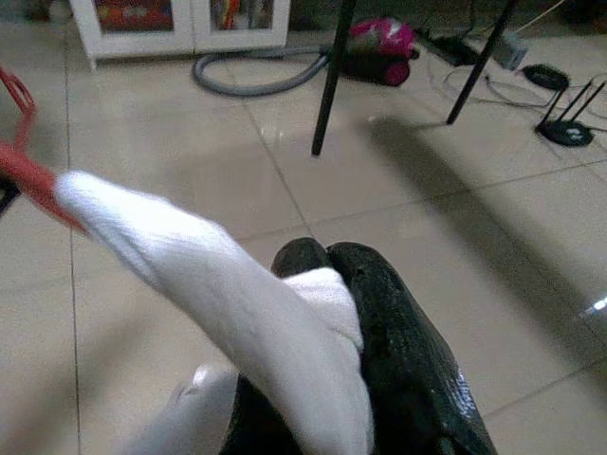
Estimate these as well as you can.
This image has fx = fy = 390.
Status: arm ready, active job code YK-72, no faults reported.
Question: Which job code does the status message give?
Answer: YK-72

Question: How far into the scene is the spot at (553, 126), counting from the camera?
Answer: Its depth is about 51.2 in.

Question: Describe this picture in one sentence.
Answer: A black gripper holds a piece of white fabric above a shiny tiled floor, with a white cabinet, a grey hose and some cables in the background.

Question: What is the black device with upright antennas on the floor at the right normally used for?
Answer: Providing a Wi-Fi connection

